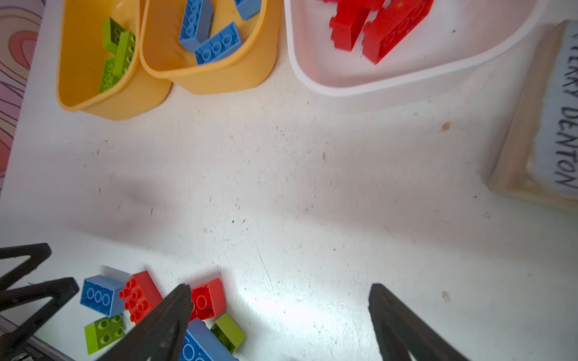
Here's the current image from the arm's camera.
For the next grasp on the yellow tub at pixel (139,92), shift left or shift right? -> left
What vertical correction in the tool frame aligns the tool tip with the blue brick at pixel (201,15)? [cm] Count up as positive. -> 14.8
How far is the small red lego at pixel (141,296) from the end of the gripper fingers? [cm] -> 24.3
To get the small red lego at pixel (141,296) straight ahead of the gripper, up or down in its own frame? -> down
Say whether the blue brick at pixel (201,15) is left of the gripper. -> Yes.
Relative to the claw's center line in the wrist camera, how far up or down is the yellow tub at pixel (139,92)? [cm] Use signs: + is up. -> 6.3
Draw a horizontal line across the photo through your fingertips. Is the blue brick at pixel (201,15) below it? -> No.
